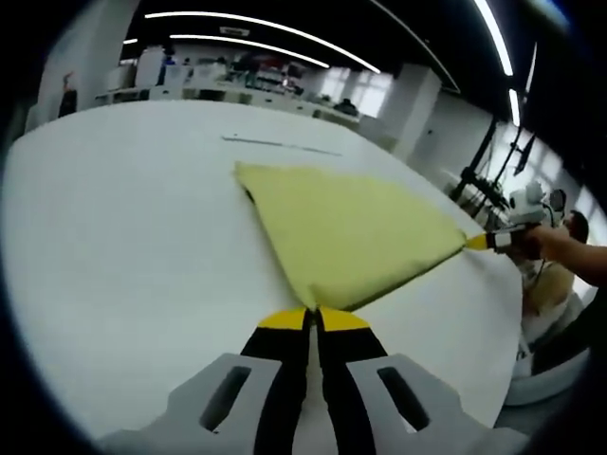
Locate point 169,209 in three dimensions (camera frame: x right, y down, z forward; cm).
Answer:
(-13.3, -1.3, 15.4)

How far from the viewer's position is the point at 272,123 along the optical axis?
561mm

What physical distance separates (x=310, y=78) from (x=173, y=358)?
650.0cm

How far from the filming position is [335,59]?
4580mm

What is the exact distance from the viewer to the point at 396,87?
355.7 cm

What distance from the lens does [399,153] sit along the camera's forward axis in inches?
156.48

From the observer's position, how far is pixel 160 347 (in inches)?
2.79

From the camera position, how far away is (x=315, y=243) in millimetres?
171

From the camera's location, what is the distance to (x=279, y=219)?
181 mm

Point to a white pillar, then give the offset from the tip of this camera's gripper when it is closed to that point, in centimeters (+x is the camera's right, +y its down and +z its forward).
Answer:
(413, 114), offset (215.5, -236.4, 331.5)

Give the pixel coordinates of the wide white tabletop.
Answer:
[123, 237]

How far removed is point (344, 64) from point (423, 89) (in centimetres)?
287.9

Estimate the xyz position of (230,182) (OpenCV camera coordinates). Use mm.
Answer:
(-96, -48, 222)

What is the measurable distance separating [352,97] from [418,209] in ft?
19.32

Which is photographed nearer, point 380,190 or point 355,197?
point 355,197

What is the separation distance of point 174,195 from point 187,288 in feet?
0.37

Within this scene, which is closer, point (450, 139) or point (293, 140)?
point (293, 140)

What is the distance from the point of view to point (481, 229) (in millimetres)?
488

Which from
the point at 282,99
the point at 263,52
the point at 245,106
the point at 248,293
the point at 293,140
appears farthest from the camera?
the point at 263,52
